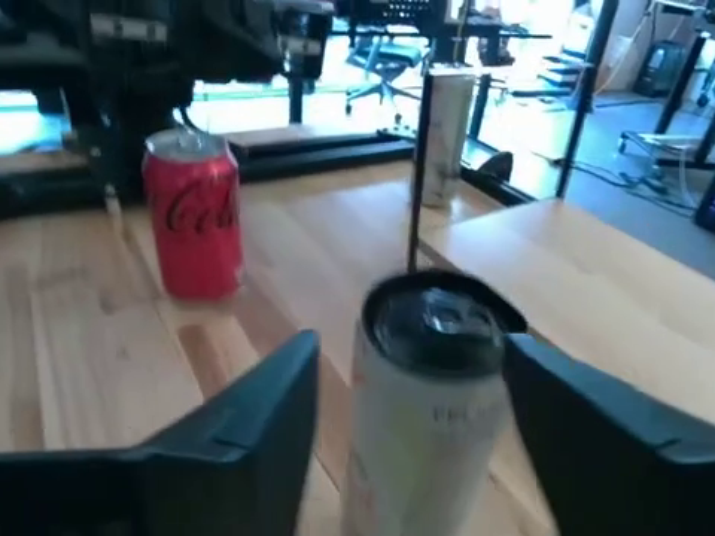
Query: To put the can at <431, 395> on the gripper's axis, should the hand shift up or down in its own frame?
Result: Go down.
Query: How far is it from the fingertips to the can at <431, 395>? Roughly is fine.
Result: 31 mm, roughly.
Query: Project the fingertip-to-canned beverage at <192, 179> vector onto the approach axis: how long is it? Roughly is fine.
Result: 233 mm more.
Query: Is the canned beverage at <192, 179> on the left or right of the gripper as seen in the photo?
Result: Confirmed: left.
